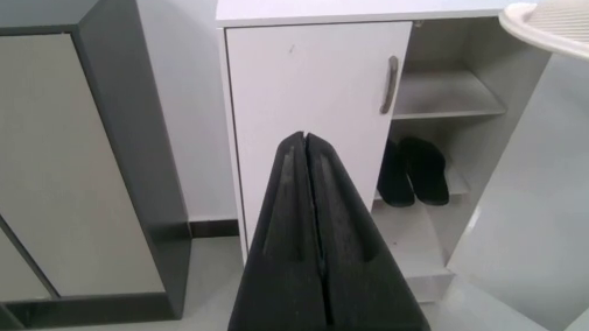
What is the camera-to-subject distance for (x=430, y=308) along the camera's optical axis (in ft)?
3.34

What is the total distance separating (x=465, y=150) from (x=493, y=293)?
1.070 feet

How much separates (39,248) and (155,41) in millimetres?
469

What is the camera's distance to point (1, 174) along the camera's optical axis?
23.26 inches

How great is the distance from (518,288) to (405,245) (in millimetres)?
255

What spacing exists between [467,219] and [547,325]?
277mm

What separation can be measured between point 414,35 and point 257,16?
1.511ft

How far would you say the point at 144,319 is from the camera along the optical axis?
37.97 inches

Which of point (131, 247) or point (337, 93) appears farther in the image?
point (131, 247)

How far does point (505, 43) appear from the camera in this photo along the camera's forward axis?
695 millimetres

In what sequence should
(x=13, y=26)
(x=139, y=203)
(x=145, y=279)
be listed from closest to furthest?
(x=13, y=26) → (x=139, y=203) → (x=145, y=279)

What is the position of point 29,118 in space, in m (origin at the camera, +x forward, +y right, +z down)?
(0.528, -0.380, -0.067)

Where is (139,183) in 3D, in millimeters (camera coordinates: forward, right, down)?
(678, -281, 33)

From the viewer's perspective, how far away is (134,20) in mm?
680

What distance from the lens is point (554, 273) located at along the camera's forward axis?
2.480 ft

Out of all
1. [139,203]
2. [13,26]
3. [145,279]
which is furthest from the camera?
[145,279]

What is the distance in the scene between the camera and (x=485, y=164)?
0.76 metres

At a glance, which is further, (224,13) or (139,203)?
(139,203)

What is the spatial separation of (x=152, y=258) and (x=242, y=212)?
0.23m

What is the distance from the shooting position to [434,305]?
1029mm

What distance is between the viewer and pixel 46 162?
1.914ft

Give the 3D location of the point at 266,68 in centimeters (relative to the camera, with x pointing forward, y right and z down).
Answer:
(51.0, -3.9, -12.9)
